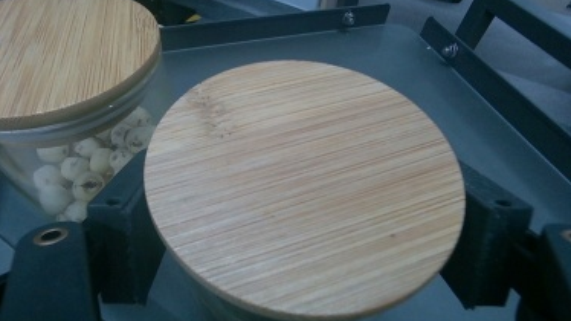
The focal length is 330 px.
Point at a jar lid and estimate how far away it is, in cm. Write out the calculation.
Location: (306, 185)
Endpoints: (145, 191), (463, 191)
Size in pixels = 463 - 145 = 318 px
Physical size ≈ 5.4 cm
Depth = focal length * physical size / size in pixels = 330 * 5.4 / 318 = 5.6 cm
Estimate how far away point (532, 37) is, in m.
0.173
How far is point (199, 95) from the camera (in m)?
0.071
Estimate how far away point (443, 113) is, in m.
0.195
